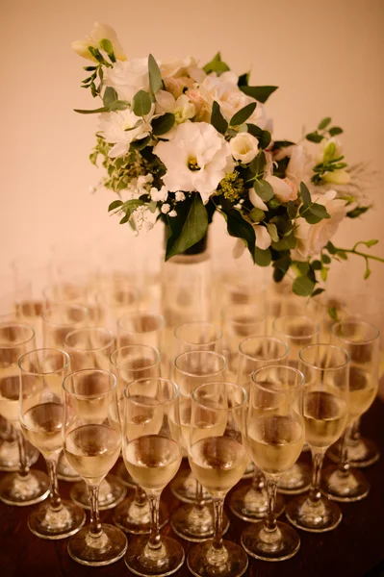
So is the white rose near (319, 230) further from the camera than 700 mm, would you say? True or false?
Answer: True.
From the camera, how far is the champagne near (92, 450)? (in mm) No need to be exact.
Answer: About 968 mm.
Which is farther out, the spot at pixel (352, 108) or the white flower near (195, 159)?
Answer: The spot at pixel (352, 108).
